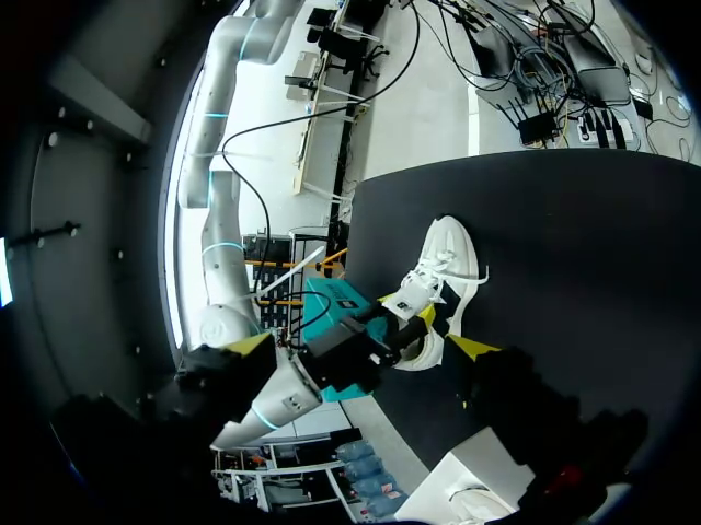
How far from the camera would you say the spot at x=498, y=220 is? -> 31.9cm
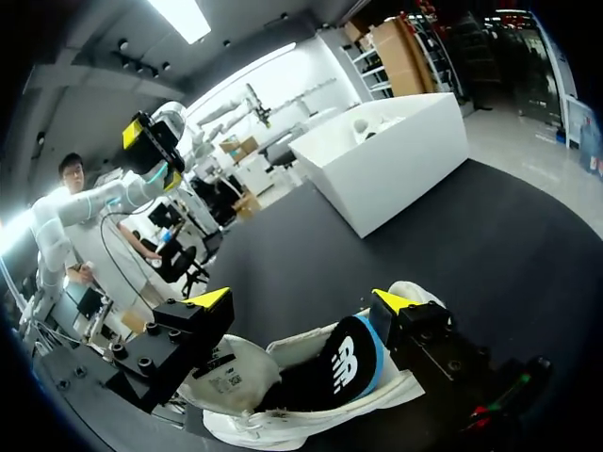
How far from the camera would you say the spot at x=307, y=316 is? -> 25.9cm
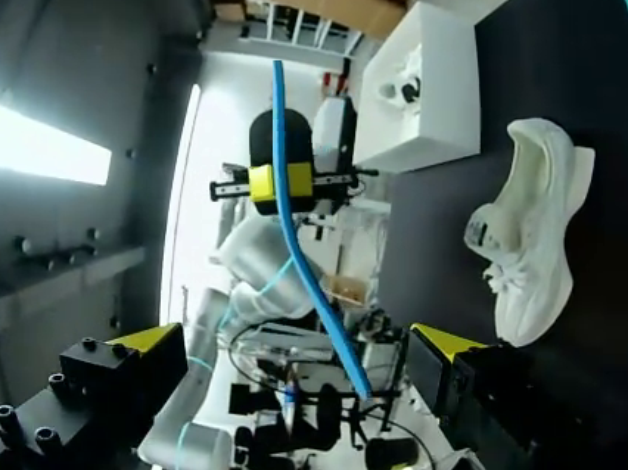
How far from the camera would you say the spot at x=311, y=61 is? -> 455.1cm
